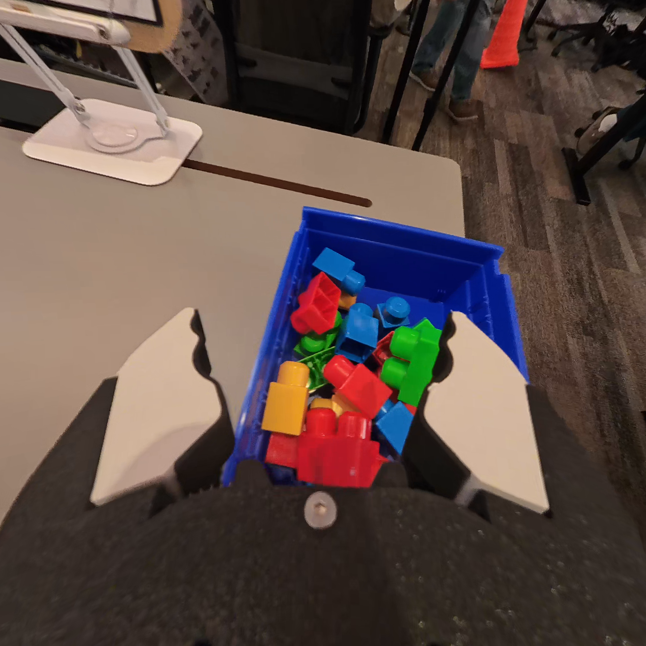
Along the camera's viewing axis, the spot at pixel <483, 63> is 2326 millimeters out.
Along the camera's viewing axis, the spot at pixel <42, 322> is 302 millimeters out.
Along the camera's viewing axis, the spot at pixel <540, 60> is 2580 millimeters out.
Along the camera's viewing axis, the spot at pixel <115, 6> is 275 millimeters out.
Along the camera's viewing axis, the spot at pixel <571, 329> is 1271 millimeters out.
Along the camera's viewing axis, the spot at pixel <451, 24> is 1741 millimeters out.
